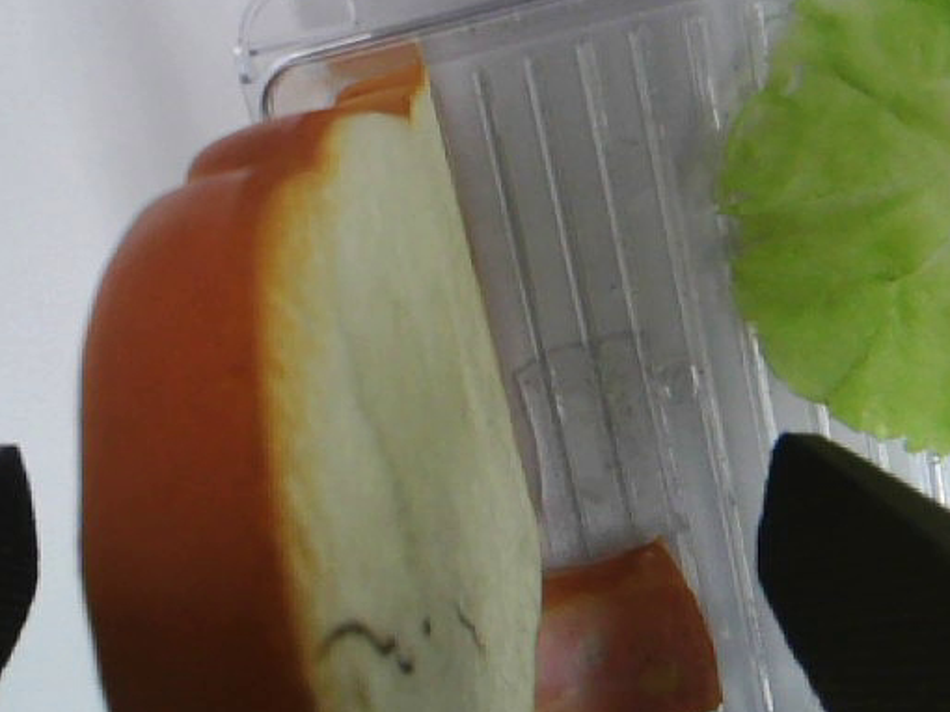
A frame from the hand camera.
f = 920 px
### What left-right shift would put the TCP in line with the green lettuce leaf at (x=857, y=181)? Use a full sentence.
The sideways correction needed to align the end effector with the green lettuce leaf at (x=857, y=181) is 3 inches right.

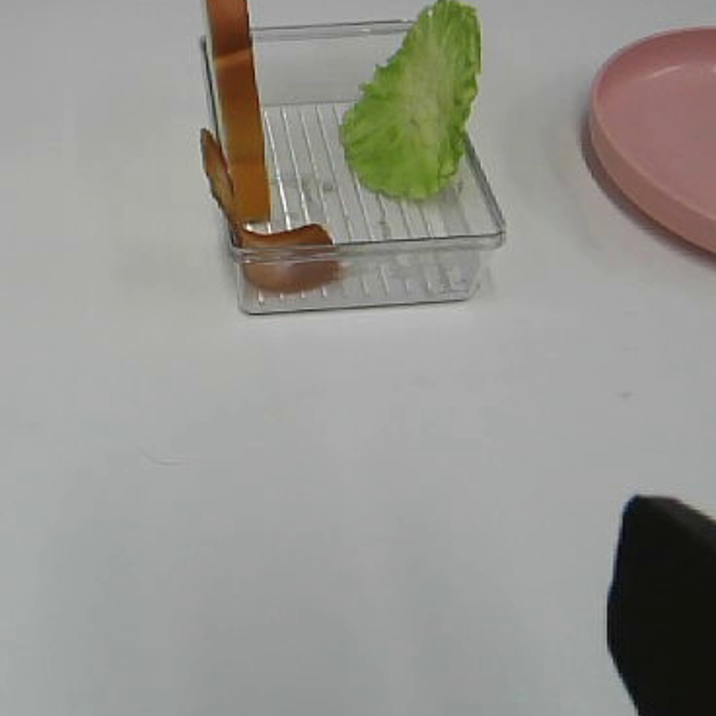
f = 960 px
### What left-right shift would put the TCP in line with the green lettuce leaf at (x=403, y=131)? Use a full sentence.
The sideways correction needed to align the end effector with the green lettuce leaf at (x=403, y=131) is 4 inches right.

